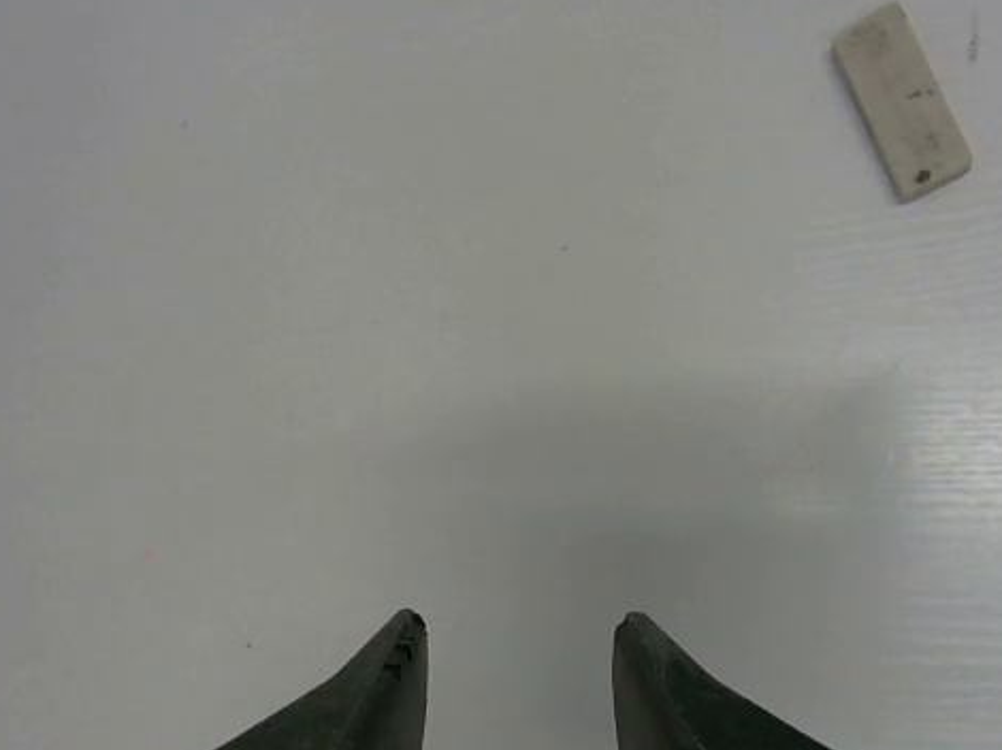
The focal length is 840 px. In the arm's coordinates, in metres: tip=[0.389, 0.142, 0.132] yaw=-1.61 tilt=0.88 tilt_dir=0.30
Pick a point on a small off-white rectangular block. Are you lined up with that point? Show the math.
Small off-white rectangular block: at (883, 62)
Where the gripper would land if lowered vertically: (682, 559)
Offset right in the image: about 0.062 m
Offset up in the image: about 0.150 m
Image right, in the arm's axes = (cos(yaw), sin(yaw)) = (cos(-1.61), sin(-1.61)) = (-0.039, -0.999)
Image up, in the arm's axes = (-sin(yaw), cos(yaw)) = (0.999, -0.039)
Move = offset right * image right + offset up * image up = 0.062 * (-0.039, -0.999) + 0.150 * (0.999, -0.039) = (0.147, -0.068) m
Goal = tip + move = (0.389, 0.142) + (0.147, -0.068) = (0.536, 0.074) m
Length of the move = sqrt(0.147^2 + (-0.068)^2) = 0.162 m
Lined up (within 0.02 m)? 0.162 >= 0.02, so no
